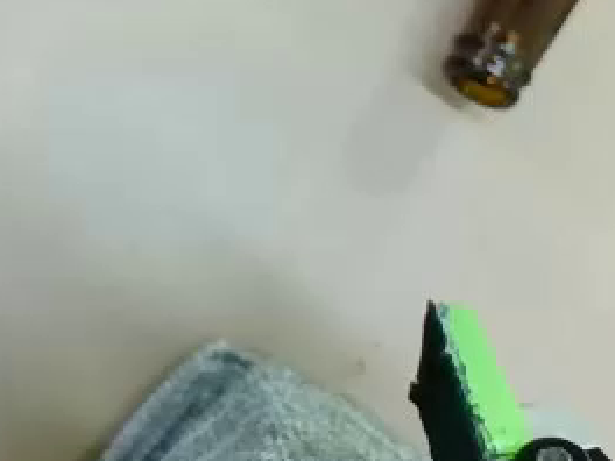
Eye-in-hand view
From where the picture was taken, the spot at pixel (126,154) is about 10 in away.
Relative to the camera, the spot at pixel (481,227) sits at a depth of 11 in.
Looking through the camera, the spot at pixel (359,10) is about 11 in away.
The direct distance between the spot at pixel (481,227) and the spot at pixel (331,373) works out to 3 in.
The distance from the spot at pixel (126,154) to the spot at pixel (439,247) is 4 in.
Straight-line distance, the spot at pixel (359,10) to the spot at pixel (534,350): 5 in.
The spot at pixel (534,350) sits 11 in from the camera.
